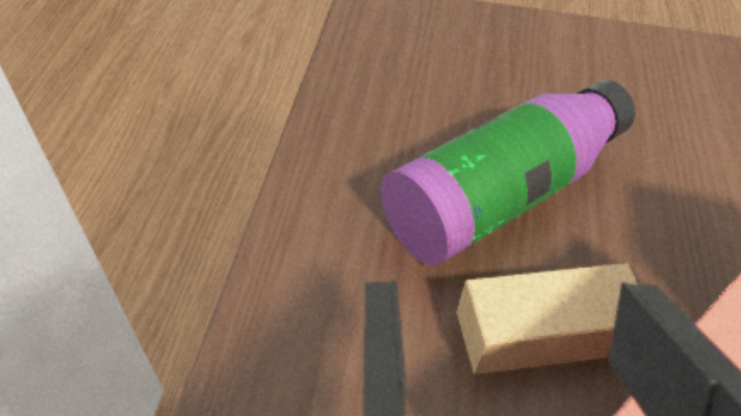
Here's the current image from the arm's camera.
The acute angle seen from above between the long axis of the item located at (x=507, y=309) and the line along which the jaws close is 9 deg.
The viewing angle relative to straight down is 41 deg.
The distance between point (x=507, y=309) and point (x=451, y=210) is 46 millimetres.
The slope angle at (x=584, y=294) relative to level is 0 deg.
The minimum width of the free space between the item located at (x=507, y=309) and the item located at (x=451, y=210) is 16 millimetres.
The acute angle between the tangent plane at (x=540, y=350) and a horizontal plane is 90 deg.
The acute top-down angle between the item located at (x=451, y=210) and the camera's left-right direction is 37 deg.
